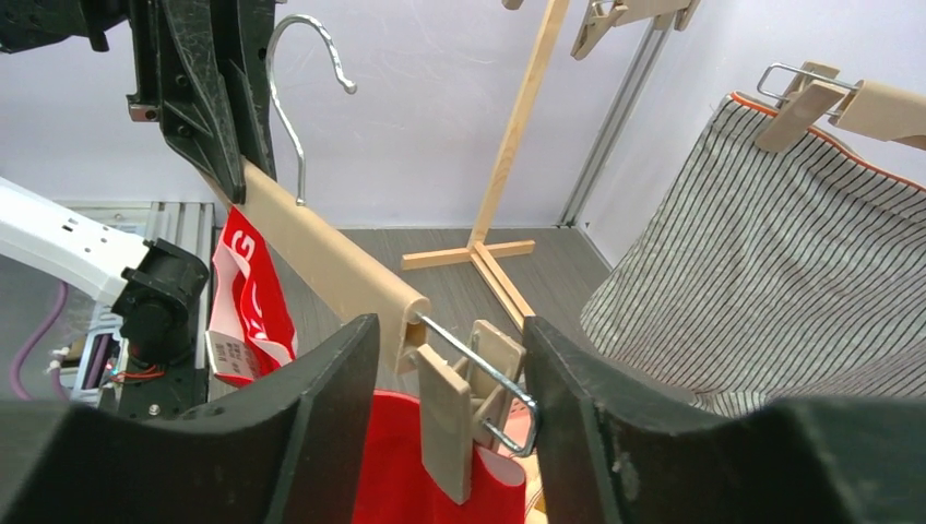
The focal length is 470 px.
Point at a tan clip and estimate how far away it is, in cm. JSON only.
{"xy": [882, 111], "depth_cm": 28.4}
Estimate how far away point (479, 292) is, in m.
0.795
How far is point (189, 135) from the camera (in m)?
0.279
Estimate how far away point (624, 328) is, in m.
0.440
